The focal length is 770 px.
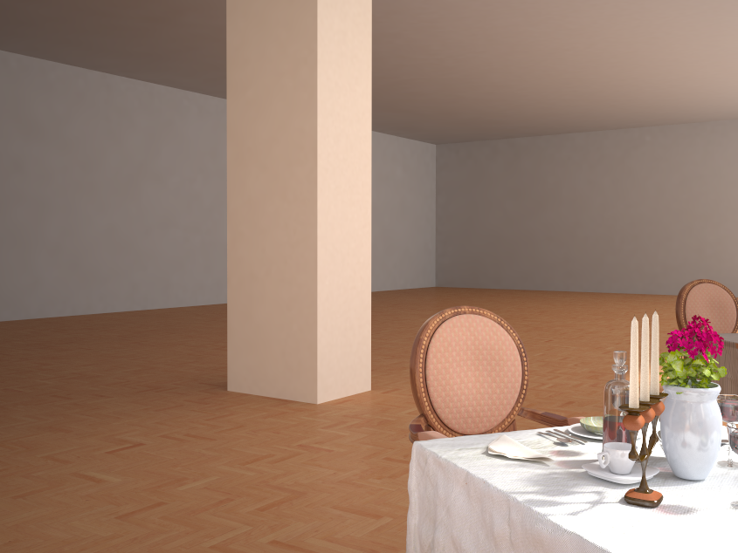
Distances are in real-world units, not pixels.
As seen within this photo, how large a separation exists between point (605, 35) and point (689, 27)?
1.06 meters

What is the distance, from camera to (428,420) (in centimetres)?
226

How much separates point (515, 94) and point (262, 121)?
9.77 m

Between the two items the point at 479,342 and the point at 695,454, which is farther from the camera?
the point at 479,342

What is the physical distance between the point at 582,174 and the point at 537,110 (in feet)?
12.2

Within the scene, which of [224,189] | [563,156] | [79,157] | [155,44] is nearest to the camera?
[155,44]

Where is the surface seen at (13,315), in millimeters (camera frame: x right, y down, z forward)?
(-5333, 581, 11722)

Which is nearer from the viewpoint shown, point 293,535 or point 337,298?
point 293,535

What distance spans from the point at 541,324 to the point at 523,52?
159 inches

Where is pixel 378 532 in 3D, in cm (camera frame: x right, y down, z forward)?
(4, 100, 303)

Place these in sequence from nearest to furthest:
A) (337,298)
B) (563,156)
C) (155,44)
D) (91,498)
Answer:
(91,498) → (337,298) → (155,44) → (563,156)

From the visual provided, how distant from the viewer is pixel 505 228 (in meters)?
20.5

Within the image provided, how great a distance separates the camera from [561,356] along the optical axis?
789 cm

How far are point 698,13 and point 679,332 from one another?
934cm

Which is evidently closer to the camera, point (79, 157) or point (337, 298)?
point (337, 298)

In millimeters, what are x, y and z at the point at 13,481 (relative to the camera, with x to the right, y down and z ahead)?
(-1680, 968, 3703)

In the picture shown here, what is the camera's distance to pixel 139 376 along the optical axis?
667cm

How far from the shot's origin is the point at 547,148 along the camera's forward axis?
65.0 ft

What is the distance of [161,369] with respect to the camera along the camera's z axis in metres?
7.05

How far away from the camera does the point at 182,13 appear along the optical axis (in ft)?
31.4

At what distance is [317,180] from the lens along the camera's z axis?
17.8 ft

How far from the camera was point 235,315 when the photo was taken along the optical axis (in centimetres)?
593

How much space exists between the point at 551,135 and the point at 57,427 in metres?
16.9
